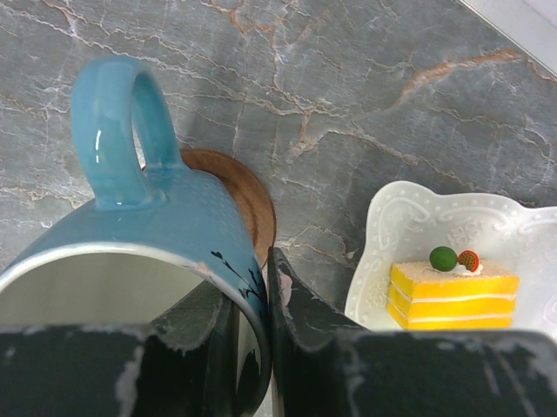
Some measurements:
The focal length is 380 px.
The point at <315, 92> — depth? Give it in inches.
Answer: Approximately 8.3 in.
So which is further, the point at <422, 388> or the point at <60, 105>?
Answer: The point at <60, 105>.
Give the depth of the point at <222, 89> relative to the camera. Give it in inches.
Answer: Approximately 8.0 in.
Of the point at <352, 203> and the point at <74, 278>, which has the smaller depth?
Answer: The point at <74, 278>.
Camera distance of the point at <43, 194>? Give it in inches.
Answer: Approximately 8.0 in.
